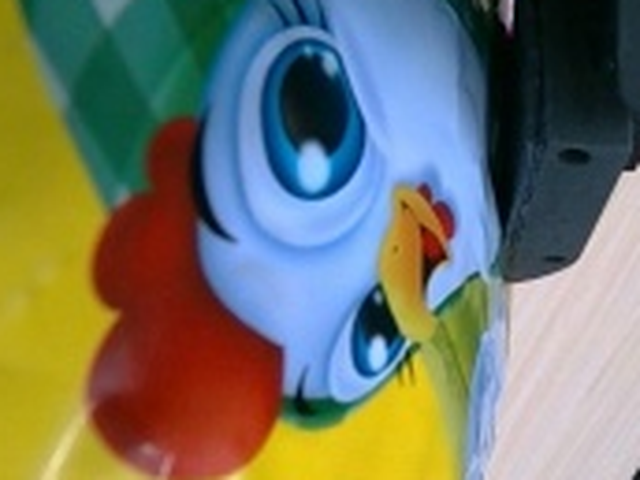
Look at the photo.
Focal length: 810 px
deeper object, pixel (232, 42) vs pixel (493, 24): pixel (493, 24)
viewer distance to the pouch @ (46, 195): 5 centimetres
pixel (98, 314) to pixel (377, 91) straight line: 3 centimetres
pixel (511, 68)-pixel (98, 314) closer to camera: pixel (98, 314)
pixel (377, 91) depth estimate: 7 centimetres
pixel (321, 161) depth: 7 centimetres
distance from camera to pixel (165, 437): 6 centimetres
